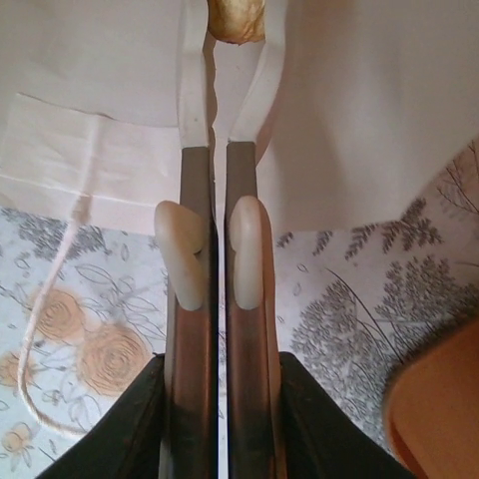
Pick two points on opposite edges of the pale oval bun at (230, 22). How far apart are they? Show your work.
Actual size: about 1.6 cm
Edge pixels: (209, 22), (262, 22)
Size in pixels = 262 - 209 = 53 px
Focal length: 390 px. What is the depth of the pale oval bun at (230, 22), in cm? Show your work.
Depth = focal length * actual size / size in pixels = 390 * 1.6 / 53 = 11.8 cm
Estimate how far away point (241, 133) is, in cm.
10.6
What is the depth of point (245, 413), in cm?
7.4
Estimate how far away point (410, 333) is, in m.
0.21
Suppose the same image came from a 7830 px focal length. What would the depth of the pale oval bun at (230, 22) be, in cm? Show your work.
Depth = focal length * actual size / size in pixels = 7830 * 1.6 / 53 = 236.4 cm
